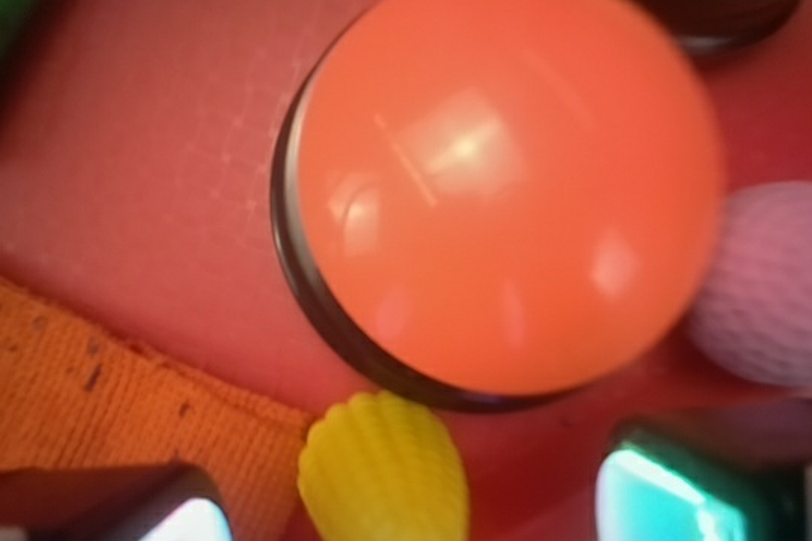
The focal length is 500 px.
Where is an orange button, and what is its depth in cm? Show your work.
Position in the image: (498, 175)
Edges: (313, 86), (701, 270)
Span in the image = √((701 − 313)² + (270 − 86)²) = 429 px
Actual span ≈ 6.9 cm
Distance from the camera = focal length × actual span ÷ span in the image = 500 × 6.9 ÷ 429 = 8.0 cm
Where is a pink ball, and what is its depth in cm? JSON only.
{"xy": [799, 287], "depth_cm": 7.9}
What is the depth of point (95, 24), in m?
0.104
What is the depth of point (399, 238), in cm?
7.5
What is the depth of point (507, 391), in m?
0.078
